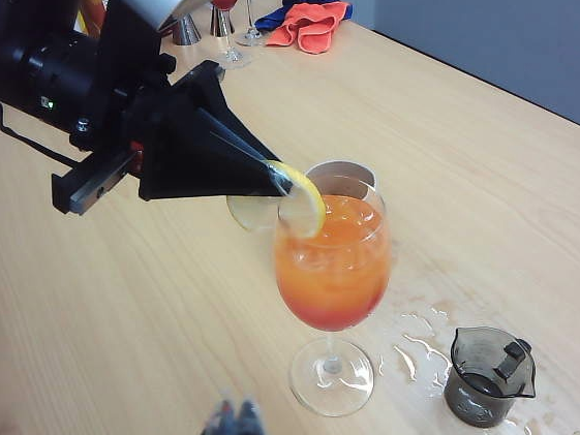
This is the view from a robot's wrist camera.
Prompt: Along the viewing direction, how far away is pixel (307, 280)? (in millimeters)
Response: 277 mm.

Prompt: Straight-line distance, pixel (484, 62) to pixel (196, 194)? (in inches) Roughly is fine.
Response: 79 in.

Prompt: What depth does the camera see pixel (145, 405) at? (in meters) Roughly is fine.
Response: 0.41 m.

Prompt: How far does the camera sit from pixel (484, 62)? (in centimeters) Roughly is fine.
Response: 197 cm.

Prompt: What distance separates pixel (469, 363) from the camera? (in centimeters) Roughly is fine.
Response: 39 cm.

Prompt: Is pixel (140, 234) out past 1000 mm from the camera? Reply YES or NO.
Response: NO.

